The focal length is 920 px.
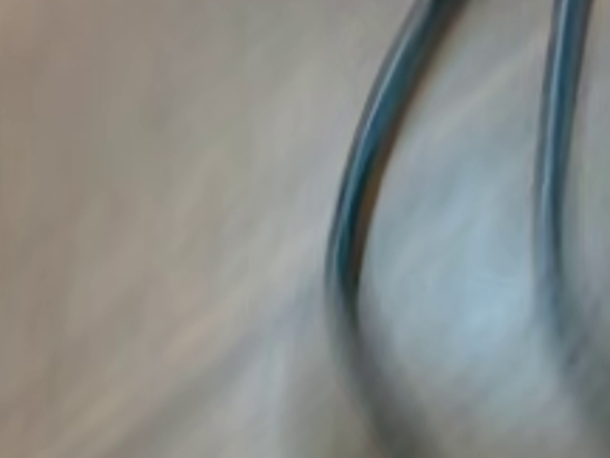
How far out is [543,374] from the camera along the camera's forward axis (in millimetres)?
170

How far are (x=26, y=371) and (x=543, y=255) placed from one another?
0.379 feet

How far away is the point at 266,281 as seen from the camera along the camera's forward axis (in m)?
0.189

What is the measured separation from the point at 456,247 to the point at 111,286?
7.5 centimetres

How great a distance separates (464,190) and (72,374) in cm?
9.4

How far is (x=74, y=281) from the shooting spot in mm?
203

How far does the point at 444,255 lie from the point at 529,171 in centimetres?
2.2

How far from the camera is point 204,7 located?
7.75 inches

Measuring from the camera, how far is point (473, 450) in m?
0.173

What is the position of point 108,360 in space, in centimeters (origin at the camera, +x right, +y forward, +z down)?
(-4.3, 19.9, 2.9)

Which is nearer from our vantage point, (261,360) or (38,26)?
(261,360)

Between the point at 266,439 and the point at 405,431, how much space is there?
2.9 centimetres

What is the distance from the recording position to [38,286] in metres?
0.205

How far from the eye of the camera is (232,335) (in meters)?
0.190

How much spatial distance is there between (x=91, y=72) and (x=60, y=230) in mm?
35

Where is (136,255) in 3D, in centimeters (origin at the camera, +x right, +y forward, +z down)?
(-3.6, 19.8, 0.6)

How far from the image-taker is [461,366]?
0.175 metres

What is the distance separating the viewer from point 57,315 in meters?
0.203

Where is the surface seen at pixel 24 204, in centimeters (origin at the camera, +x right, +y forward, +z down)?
(-6.3, 20.8, -0.5)
